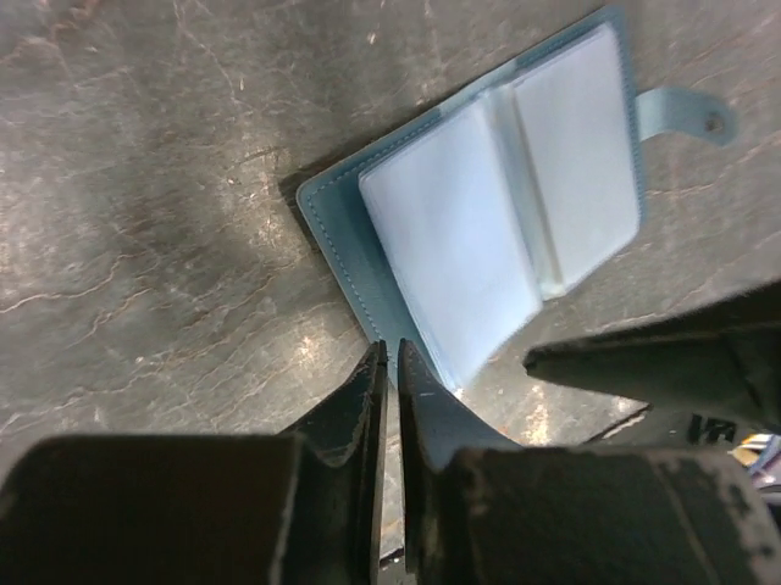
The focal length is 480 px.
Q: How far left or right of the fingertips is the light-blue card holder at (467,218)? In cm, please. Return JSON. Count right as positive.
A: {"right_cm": 2.9}
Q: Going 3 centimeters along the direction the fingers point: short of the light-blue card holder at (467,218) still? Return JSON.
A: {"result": true}
